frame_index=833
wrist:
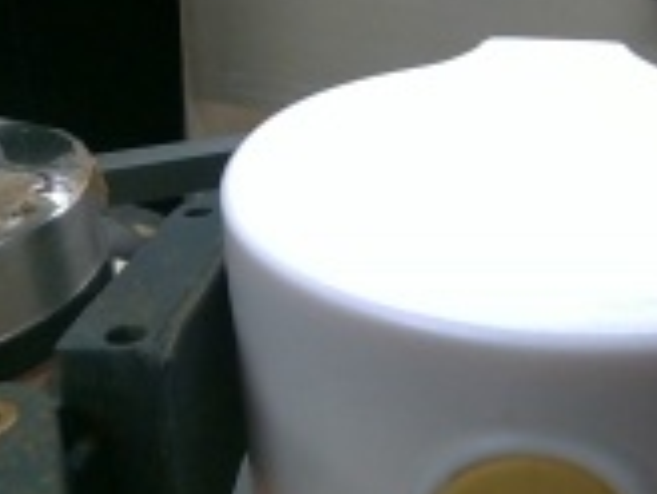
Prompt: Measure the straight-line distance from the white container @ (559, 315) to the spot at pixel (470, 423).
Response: 1.0 cm

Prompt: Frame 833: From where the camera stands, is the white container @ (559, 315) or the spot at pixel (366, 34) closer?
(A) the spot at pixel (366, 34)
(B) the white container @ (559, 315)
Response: (B) the white container @ (559, 315)

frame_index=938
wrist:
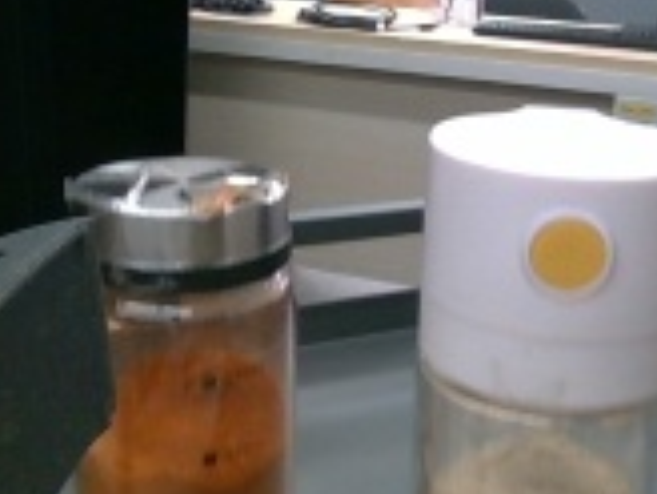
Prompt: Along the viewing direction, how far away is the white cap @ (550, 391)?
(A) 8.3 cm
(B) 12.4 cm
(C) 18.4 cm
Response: (C) 18.4 cm

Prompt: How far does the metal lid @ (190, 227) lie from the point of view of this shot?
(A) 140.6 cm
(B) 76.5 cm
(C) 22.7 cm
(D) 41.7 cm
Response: (C) 22.7 cm

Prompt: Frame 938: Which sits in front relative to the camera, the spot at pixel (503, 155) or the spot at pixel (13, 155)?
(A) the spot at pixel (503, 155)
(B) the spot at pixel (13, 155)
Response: (A) the spot at pixel (503, 155)

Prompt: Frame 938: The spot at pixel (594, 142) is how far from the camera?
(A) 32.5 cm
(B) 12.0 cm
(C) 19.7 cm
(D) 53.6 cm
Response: (C) 19.7 cm

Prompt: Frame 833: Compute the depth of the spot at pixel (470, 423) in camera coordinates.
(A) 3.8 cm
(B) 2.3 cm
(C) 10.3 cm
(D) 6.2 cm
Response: (D) 6.2 cm

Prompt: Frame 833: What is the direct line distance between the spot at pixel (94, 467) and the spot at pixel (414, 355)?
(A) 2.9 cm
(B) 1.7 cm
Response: (A) 2.9 cm

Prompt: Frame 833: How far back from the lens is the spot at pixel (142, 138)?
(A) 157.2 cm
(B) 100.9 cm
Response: (A) 157.2 cm

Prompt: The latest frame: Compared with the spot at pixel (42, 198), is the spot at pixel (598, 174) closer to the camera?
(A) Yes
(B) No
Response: (A) Yes

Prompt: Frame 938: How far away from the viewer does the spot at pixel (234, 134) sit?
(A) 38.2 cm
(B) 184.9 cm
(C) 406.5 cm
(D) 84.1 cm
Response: (B) 184.9 cm

